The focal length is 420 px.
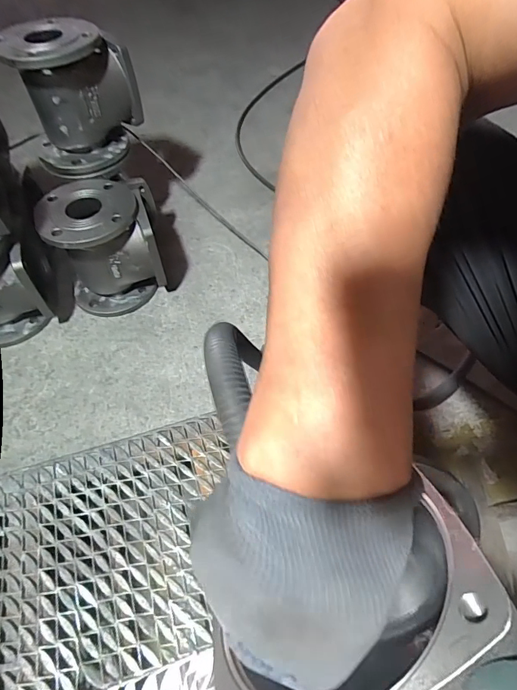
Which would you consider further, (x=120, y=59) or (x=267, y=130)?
(x=267, y=130)

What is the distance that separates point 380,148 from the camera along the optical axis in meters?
0.169

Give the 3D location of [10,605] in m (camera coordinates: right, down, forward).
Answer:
(-0.234, 0.245, 0.392)

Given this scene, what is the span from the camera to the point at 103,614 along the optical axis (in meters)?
0.389

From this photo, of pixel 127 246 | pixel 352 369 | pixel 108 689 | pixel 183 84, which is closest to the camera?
pixel 352 369

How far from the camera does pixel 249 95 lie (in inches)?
46.69

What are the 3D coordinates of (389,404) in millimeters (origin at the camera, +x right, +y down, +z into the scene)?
(49, 22, 154)

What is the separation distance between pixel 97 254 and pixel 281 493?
690 millimetres

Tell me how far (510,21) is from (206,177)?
931mm

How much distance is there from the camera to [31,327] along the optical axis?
2.627ft

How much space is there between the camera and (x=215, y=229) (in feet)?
3.111

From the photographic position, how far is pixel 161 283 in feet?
2.751

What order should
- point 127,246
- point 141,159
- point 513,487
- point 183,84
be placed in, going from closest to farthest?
point 513,487
point 127,246
point 141,159
point 183,84

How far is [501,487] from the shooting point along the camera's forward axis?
0.630 m

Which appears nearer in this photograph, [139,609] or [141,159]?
[139,609]

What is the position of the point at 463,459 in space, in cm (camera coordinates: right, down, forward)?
(32.8, 18.2, 66.3)

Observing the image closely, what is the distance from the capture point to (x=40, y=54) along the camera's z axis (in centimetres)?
62.4

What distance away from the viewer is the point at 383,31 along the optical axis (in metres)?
0.177

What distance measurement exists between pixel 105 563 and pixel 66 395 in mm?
395

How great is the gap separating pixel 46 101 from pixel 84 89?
0.234ft

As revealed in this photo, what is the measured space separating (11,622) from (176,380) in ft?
1.372

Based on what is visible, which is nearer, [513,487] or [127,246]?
[513,487]

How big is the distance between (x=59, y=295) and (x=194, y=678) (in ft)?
2.259
